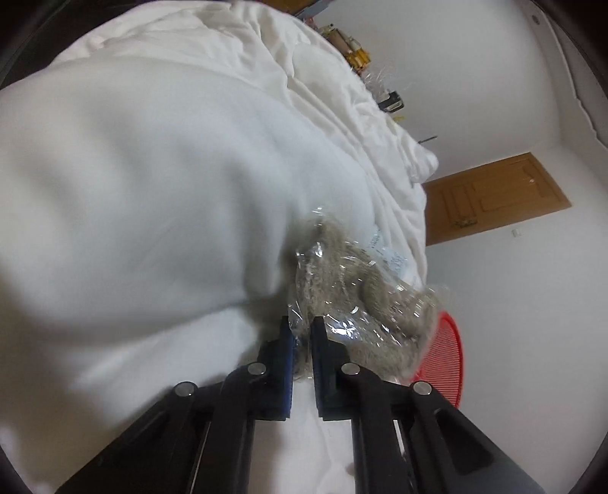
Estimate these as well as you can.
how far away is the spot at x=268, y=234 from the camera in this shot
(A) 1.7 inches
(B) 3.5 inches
B

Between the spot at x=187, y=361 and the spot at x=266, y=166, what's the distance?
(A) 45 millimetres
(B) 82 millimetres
B

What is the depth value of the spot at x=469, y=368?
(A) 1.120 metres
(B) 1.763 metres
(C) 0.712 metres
A

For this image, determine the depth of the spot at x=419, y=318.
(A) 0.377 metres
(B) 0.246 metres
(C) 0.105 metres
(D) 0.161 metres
D

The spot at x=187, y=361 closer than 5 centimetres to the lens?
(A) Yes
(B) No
B

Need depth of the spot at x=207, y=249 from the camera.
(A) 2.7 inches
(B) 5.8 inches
A

